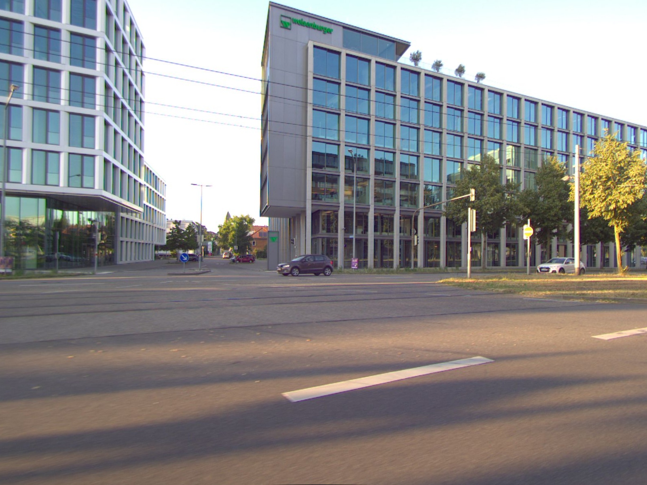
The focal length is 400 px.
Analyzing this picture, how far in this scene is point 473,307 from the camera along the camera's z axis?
378 inches

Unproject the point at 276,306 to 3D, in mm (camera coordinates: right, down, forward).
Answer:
(-1059, 1399, 8949)

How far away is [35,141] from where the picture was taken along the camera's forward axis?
33.5 m

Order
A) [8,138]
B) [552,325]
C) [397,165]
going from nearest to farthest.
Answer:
1. [552,325]
2. [8,138]
3. [397,165]

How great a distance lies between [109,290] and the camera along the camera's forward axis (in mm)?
11963

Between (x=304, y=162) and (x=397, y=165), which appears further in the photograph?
(x=397, y=165)

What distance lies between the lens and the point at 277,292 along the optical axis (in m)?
12.0

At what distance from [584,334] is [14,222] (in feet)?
138

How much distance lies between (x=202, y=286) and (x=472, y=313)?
29.2 feet

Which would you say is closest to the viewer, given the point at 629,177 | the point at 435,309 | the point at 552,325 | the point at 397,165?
the point at 552,325

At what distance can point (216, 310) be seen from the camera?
846 centimetres

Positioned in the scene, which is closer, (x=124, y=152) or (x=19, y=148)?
(x=19, y=148)

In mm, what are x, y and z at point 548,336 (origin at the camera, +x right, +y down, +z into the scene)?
(3796, 1525, 6728)

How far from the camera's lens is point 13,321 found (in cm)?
692

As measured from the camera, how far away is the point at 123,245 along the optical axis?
61920 millimetres

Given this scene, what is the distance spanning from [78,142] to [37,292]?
29.2m

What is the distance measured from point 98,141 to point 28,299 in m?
30.6

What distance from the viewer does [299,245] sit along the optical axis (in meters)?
48.2

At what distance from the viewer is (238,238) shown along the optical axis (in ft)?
235

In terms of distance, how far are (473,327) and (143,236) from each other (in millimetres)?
74781

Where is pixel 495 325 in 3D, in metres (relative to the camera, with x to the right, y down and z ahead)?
(3.21, 1.50, 7.44)

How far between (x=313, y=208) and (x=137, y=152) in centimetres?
2354

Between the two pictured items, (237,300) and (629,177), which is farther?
(629,177)
